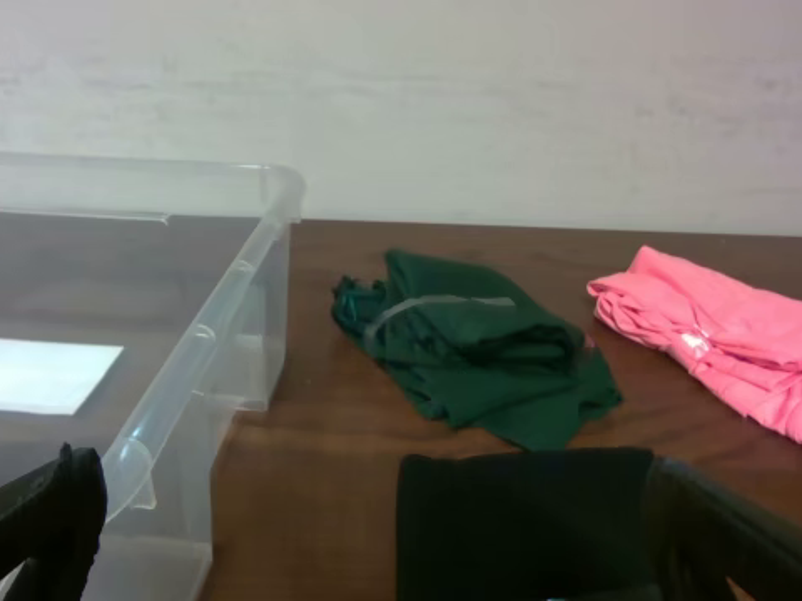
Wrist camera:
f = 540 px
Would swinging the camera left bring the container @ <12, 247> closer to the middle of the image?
yes
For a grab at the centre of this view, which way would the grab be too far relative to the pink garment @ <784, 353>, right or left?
left
